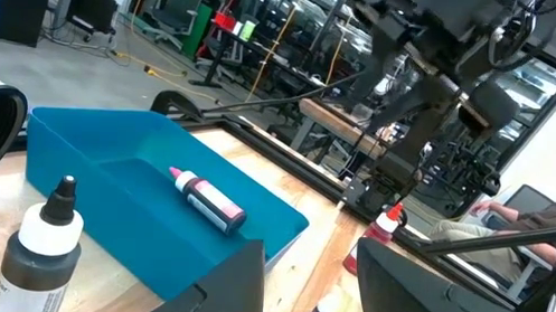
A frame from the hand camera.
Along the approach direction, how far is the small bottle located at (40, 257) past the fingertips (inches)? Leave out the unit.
2.4
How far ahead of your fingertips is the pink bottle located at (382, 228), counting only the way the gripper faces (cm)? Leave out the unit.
36.6
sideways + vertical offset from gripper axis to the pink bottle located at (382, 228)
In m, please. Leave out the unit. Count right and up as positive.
+0.130, -0.163
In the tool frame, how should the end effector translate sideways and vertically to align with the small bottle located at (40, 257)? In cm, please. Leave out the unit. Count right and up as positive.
-13.0, -3.6
